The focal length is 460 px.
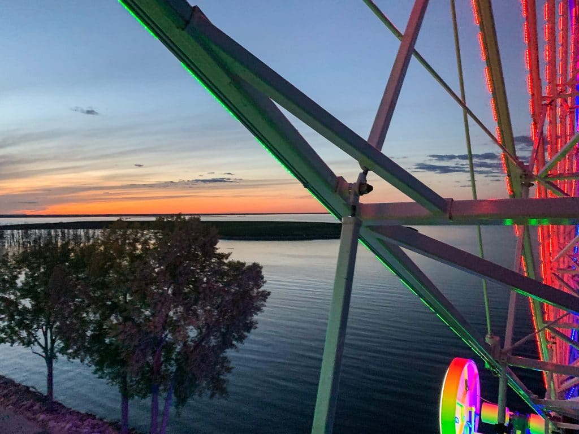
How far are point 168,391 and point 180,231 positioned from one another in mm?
7786

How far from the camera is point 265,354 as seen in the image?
3047cm

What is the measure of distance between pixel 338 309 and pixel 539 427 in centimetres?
1063

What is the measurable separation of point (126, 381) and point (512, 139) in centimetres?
2079

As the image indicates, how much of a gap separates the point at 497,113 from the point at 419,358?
2401 centimetres

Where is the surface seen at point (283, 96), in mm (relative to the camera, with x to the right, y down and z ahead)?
(-34, -689, 2629)

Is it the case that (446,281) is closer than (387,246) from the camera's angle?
No

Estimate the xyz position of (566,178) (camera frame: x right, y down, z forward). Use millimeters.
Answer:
(5134, -717, 8531)

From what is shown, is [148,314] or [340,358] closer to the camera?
[340,358]

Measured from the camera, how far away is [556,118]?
1062 cm

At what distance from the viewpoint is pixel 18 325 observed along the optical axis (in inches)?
1030

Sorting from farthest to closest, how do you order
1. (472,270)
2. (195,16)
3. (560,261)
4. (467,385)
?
(560,261), (467,385), (472,270), (195,16)

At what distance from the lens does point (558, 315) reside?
12.8m

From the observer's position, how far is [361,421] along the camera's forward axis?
22156mm

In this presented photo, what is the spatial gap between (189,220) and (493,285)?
37822 millimetres

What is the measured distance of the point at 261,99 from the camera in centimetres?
296

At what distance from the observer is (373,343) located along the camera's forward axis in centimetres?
3092

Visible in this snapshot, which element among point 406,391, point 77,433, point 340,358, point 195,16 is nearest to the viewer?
point 195,16

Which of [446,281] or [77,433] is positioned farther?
[446,281]

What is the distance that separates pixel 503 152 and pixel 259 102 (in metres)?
6.70

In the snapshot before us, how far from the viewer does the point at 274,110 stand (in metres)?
3.04

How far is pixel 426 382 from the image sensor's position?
25.9 metres

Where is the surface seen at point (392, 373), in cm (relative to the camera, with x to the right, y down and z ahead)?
(598, 910, 2672)
